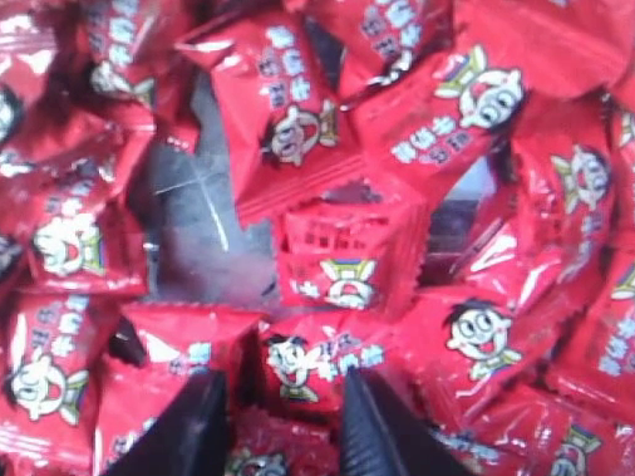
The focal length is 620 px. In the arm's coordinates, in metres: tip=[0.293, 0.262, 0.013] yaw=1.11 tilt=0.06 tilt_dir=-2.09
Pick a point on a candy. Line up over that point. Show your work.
Candy: at (308, 362)
Going straight down, the gripper lands at: (289, 375)
Gap right in the picture ≈ 0.004 m
Gap up in the picture ≈ 0.004 m
Picture right, in the arm's axes = (cos(yaw), sin(yaw)) = (cos(1.11), sin(1.11)) = (0.445, 0.896)
Picture up, in the arm's axes = (-sin(yaw), cos(yaw)) = (-0.896, 0.445)
Move = gap right × picture right + gap up × picture up = 0.004 × (0.445, 0.896) + 0.004 × (-0.896, 0.445) = (-0.002, 0.005) m
New position = tip + move = (0.293, 0.262) + (-0.002, 0.005) = (0.291, 0.267) m
Distance to move = √((-0.002)² + 0.005²) = 0.005 m
Lined up to begin with (within 0.02 m)? 0.005 < 0.02, so yes
